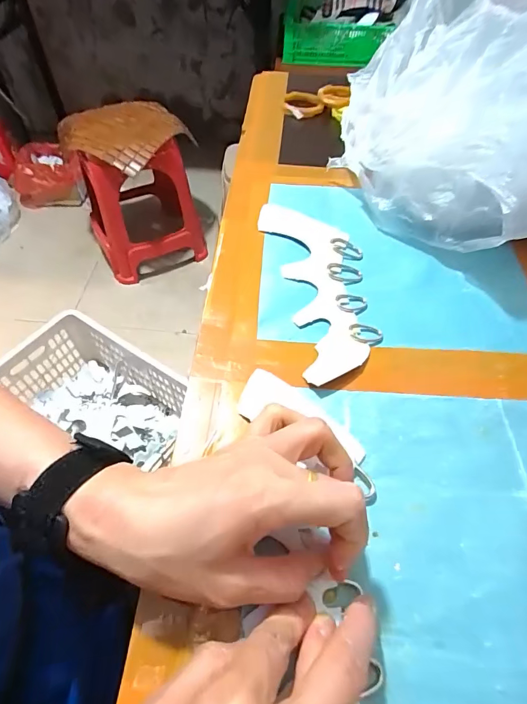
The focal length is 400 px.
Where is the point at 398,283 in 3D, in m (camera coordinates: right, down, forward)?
(0.123, -0.062, 0.362)

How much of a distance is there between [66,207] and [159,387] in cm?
102.8

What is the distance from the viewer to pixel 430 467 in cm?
26.3

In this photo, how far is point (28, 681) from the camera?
10.49 inches

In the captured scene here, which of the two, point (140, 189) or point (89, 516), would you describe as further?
point (140, 189)

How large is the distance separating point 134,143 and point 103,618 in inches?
42.91

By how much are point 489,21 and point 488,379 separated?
0.338 m

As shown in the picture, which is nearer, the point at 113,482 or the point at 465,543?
the point at 113,482

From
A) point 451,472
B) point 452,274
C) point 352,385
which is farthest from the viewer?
point 452,274

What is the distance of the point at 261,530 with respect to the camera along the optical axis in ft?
0.602

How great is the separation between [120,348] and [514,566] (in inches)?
35.96

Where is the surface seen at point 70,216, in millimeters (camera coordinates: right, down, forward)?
(-766, -537, 1568)

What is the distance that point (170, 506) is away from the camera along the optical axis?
0.643 ft

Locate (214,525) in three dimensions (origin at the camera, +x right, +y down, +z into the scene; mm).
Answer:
(-22, 80, 182)

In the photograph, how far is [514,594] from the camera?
0.219 meters

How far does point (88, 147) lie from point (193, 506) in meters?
1.170

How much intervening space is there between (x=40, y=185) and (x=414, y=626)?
181.4 centimetres

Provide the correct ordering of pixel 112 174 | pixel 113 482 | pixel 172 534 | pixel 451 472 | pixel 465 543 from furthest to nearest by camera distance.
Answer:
1. pixel 112 174
2. pixel 451 472
3. pixel 465 543
4. pixel 113 482
5. pixel 172 534

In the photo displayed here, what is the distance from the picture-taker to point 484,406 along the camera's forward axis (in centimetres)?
29.1

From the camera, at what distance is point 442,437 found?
27.7cm

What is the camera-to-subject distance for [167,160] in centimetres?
117.2

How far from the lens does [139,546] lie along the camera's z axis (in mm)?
185
